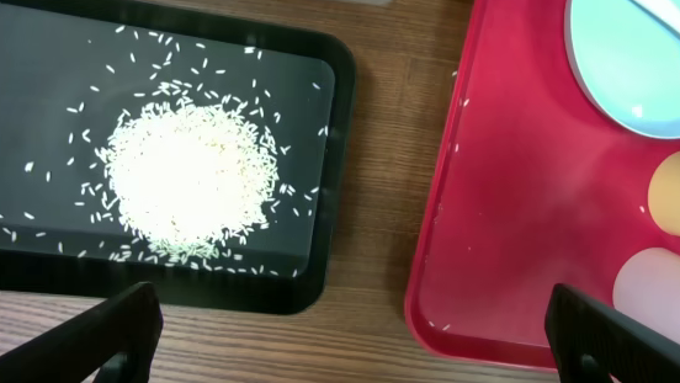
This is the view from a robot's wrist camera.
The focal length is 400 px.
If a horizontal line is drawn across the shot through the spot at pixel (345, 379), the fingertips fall above it.
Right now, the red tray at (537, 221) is 277 millimetres from the gripper tips.
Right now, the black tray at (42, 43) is 289 millimetres from the gripper tips.
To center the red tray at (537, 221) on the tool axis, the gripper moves 149 millimetres to the right and 115 millimetres down.
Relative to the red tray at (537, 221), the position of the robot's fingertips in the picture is lower.
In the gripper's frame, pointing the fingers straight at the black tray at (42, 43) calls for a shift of 208 millimetres to the left and 28 millimetres up.
